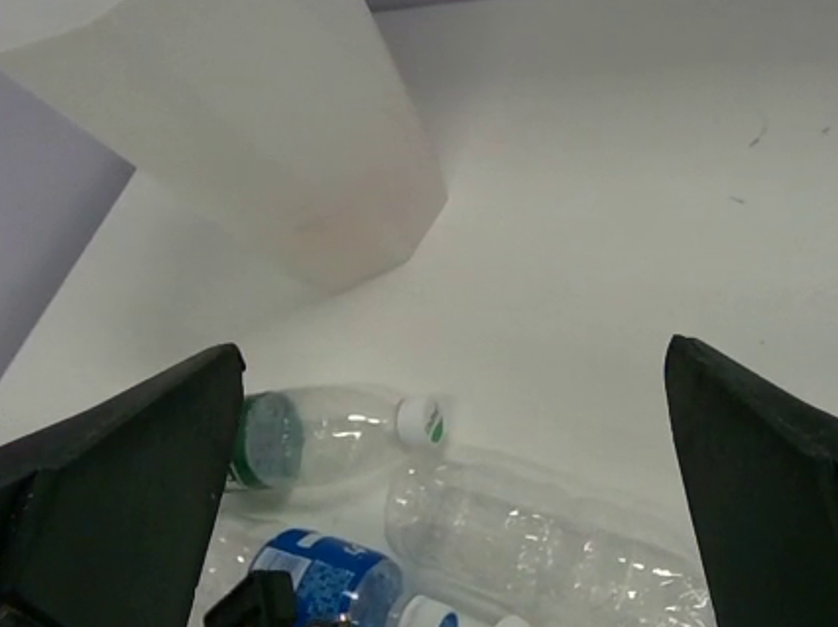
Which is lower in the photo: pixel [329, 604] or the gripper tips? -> Pixel [329, 604] is lower in the photo.
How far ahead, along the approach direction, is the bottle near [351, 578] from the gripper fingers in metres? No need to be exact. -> The bottle near [351, 578]: 0.05 m.
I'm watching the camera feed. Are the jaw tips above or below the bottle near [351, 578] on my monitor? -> In the image, the jaw tips are above the bottle near [351, 578].
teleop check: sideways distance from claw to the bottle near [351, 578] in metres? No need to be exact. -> Looks like 0.06 m to the left.
